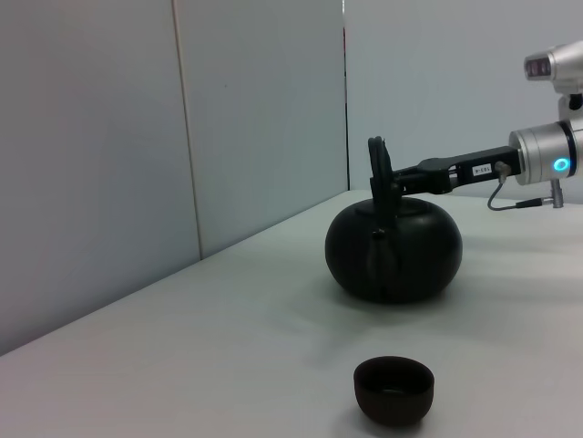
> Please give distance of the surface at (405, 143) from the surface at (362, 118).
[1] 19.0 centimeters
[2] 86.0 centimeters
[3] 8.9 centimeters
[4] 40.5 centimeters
3
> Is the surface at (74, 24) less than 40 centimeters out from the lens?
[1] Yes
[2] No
2
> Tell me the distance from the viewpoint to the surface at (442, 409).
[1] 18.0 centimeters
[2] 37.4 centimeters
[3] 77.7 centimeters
2
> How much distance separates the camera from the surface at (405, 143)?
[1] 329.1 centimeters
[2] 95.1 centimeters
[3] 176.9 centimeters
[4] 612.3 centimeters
2
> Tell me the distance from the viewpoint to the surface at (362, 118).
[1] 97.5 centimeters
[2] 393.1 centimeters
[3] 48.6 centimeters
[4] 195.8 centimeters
1
